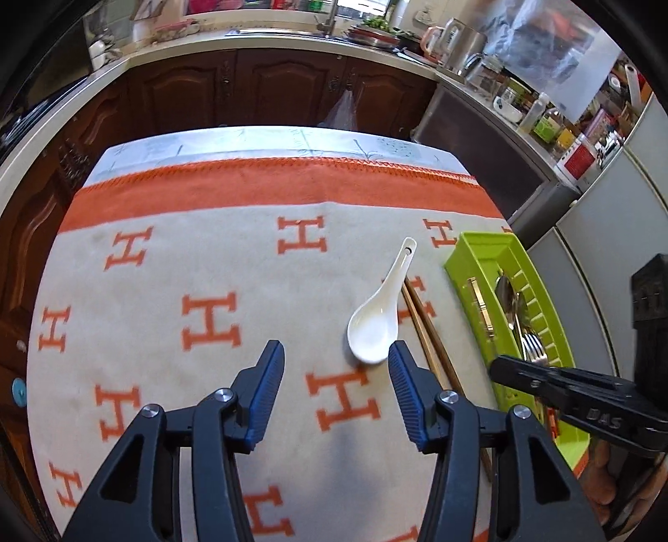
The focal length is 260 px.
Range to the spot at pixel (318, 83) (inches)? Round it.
26
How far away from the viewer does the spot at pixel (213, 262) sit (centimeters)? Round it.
20
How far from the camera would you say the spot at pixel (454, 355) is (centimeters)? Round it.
21
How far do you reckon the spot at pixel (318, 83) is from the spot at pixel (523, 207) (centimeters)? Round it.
75
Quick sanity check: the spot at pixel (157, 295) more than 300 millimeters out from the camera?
No.
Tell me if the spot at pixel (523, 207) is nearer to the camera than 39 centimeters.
No.
